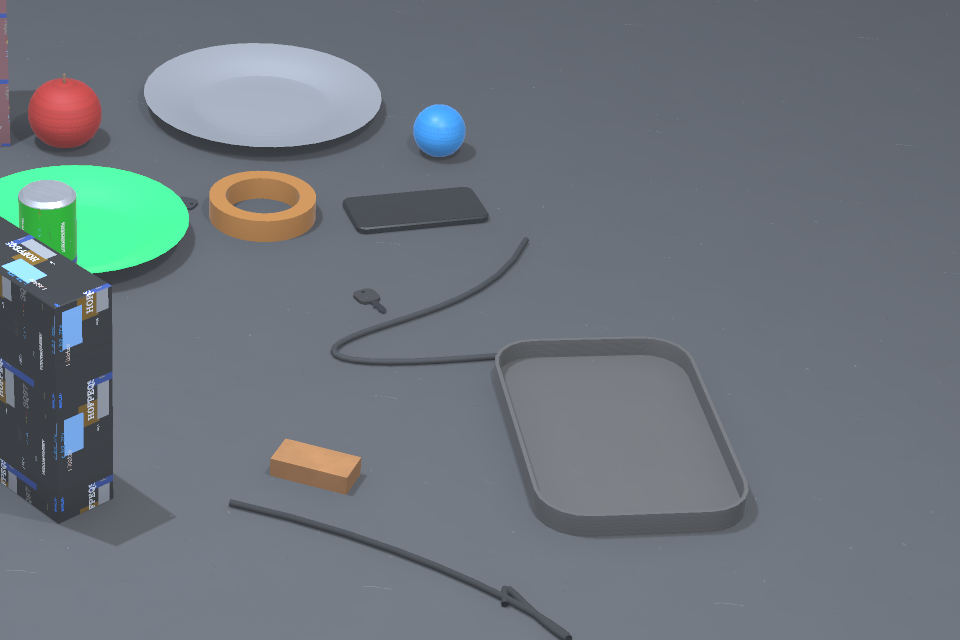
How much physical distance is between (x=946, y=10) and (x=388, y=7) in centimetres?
70.9

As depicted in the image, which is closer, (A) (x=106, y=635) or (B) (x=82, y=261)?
(A) (x=106, y=635)

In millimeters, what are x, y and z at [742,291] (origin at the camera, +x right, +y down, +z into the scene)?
(263, -29, 2513)

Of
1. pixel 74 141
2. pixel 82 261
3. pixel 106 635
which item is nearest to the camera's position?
pixel 106 635

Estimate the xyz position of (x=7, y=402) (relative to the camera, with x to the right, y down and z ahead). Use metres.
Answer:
(-0.393, 0.069, 2.087)

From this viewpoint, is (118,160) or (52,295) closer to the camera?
(52,295)

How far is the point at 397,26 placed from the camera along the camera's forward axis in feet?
9.861

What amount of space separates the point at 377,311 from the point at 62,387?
46.9 centimetres

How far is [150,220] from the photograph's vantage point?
8.317ft

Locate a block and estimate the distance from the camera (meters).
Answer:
(315, 466), 2.163 meters

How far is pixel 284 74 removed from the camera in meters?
2.857

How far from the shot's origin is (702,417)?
2.301 metres

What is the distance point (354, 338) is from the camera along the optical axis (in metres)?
2.378

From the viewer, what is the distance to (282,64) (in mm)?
2868

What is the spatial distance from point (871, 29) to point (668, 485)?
42.32 inches

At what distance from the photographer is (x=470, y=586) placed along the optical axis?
2061 millimetres

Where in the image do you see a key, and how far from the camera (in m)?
[369,298], 2.443 m

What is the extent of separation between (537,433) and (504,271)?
29.1cm

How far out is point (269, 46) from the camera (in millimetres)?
2889
